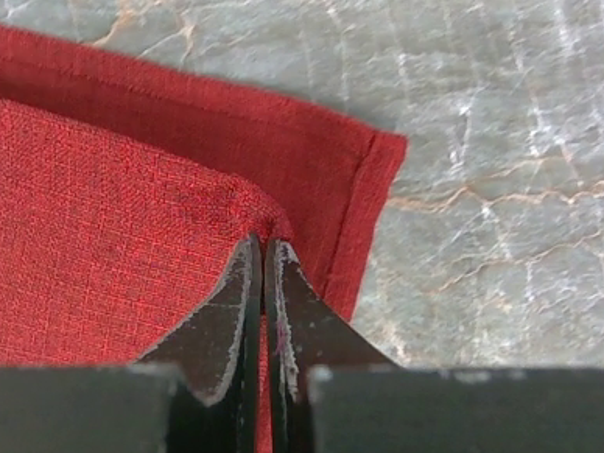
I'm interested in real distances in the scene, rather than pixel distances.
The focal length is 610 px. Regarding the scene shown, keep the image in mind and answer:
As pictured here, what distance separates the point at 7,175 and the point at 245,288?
9.5 cm

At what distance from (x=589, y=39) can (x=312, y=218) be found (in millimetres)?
97

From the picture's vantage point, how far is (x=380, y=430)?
34 mm

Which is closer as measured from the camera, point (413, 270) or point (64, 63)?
point (64, 63)

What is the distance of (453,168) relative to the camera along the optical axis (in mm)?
183

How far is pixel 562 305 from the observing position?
19.6cm

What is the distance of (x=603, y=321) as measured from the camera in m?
0.198

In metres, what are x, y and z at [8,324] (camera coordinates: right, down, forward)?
(-0.086, 0.029, 0.177)

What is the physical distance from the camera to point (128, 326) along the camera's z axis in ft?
0.588

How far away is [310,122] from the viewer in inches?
6.76

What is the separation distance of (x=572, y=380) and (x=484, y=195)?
6.15 inches

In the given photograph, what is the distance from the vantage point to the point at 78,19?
0.535 ft

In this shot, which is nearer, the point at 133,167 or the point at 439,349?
the point at 133,167

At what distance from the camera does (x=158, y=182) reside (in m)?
0.169

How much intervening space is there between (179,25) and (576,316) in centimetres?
15.0

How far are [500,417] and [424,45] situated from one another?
0.155 meters

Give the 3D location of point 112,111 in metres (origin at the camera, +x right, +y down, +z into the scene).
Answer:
(-0.054, -0.033, 0.169)

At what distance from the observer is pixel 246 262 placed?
0.413ft

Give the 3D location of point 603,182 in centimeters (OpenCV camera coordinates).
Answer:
(9.2, -1.3, 18.8)

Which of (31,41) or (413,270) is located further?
(413,270)

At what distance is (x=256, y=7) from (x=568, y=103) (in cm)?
9.7
